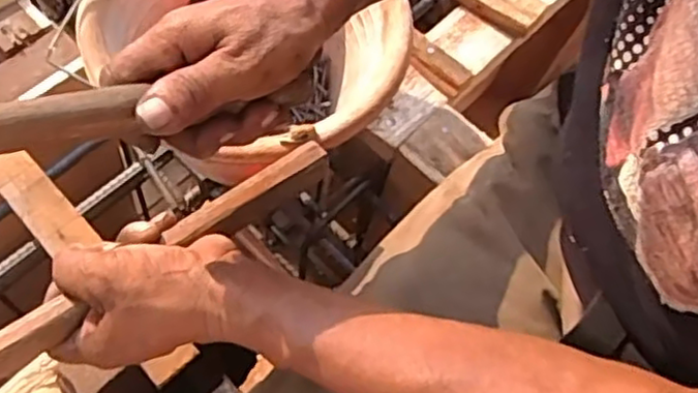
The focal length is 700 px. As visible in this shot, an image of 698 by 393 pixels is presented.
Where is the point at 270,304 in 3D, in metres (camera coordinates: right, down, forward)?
(-0.044, 0.058, 0.385)

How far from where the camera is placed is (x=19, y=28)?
635 millimetres

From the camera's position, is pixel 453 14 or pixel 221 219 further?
pixel 453 14

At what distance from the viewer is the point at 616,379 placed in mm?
361

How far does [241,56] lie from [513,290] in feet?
0.73

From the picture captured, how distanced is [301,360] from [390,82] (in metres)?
0.23

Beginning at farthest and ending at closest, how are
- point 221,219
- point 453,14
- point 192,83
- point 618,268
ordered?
point 453,14 → point 221,219 → point 618,268 → point 192,83

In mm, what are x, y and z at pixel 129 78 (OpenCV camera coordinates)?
(-112, -60, 341)

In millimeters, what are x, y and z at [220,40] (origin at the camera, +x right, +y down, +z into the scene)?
(-65, -78, 341)

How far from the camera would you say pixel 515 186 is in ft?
1.56

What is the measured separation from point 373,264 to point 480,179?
0.305 ft

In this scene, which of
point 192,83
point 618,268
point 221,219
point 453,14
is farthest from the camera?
point 453,14

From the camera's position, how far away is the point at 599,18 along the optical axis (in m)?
0.39

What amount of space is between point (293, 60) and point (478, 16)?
1.275 feet

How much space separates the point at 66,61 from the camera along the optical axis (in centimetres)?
64.0

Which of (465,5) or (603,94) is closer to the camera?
(603,94)

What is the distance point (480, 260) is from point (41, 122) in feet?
0.92

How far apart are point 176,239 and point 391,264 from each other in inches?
5.81

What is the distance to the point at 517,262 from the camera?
0.45 meters

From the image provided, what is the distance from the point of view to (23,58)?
2.045ft

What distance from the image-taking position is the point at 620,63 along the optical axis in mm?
345

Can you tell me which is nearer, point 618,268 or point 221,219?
point 618,268

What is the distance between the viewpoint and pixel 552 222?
465mm
